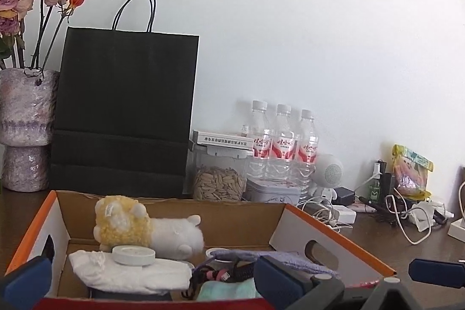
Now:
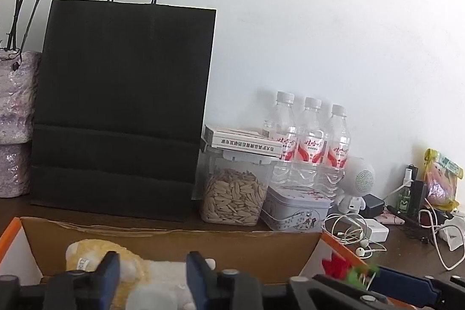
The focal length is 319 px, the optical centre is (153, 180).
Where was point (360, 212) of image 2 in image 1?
[332, 201]
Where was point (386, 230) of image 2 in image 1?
[353, 214]
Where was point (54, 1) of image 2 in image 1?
[69, 29]
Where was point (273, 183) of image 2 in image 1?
[251, 176]
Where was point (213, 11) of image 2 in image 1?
[196, 37]
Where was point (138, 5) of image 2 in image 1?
[137, 33]
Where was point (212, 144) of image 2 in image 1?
[198, 142]
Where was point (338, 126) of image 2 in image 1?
[307, 127]
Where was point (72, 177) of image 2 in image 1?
[85, 173]
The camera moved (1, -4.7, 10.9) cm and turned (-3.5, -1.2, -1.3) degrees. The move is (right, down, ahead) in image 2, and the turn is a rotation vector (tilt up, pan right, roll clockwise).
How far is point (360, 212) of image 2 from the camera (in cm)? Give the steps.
Match in image 1: (332, 201)
Lens distortion: too large to triangulate
Depth ≈ 57.9 cm
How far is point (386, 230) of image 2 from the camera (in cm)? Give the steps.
Match in image 1: (353, 214)
Lens distortion: too large to triangulate
Depth ≈ 46.6 cm
